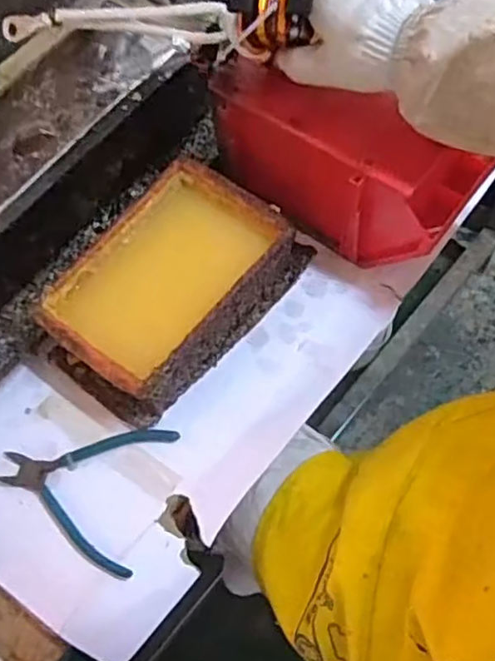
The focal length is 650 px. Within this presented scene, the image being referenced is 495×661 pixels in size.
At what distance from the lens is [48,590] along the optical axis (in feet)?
1.678

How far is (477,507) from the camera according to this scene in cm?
48.9

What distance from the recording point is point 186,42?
56.1 cm

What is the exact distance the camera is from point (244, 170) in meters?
0.642

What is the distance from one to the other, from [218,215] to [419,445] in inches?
10.76

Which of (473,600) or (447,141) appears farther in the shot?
(447,141)

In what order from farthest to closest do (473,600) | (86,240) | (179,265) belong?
(86,240) > (179,265) > (473,600)

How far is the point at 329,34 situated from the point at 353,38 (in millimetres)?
20

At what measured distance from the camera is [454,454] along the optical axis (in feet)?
1.698

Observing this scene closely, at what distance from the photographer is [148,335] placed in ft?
1.945

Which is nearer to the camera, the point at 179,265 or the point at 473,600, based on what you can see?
the point at 473,600

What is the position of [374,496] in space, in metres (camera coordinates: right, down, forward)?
(0.104, 0.135, 0.509)

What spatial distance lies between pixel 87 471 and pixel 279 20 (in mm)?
385

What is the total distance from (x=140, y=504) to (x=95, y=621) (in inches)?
3.82

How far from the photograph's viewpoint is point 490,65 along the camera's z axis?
1.442ft

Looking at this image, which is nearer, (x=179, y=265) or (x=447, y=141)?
(x=447, y=141)

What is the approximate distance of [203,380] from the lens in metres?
0.591

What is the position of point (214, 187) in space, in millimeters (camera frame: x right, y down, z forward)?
(-27, -123, 607)

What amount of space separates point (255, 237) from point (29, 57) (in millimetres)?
259

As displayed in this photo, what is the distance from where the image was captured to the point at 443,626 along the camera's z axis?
43.4cm

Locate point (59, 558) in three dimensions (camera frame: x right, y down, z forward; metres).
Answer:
(-0.151, 0.187, 0.523)

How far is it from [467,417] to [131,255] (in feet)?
1.062

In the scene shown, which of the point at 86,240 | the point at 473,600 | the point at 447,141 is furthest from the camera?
the point at 86,240
